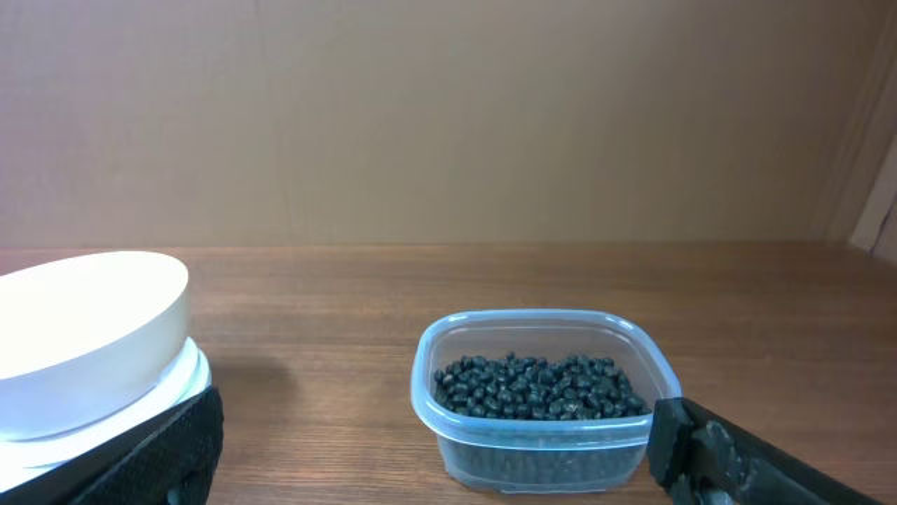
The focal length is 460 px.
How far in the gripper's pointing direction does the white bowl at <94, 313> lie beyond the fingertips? Around 9.8 inches
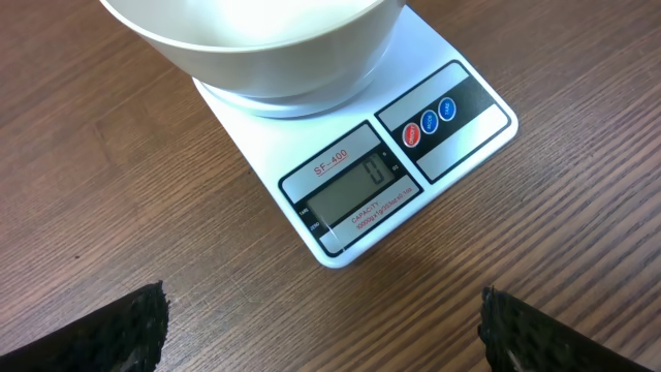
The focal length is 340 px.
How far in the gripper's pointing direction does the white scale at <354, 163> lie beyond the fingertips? Around 4.6 inches
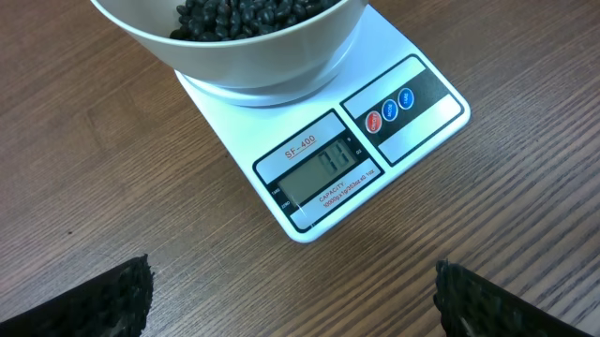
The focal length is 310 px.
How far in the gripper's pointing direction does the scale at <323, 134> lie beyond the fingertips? Around 4.8 inches
